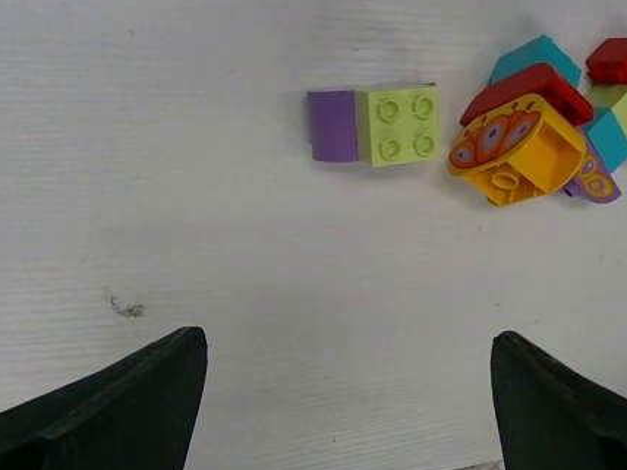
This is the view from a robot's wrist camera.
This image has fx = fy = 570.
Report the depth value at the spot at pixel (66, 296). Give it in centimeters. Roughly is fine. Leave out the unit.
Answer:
28
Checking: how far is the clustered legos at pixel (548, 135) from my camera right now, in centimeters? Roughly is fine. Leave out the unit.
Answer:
26
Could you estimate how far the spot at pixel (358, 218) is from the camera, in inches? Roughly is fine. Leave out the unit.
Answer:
12
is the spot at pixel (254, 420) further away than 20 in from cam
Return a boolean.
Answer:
false
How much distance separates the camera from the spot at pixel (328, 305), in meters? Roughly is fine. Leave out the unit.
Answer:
0.32
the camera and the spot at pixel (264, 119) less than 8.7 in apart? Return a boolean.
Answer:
false
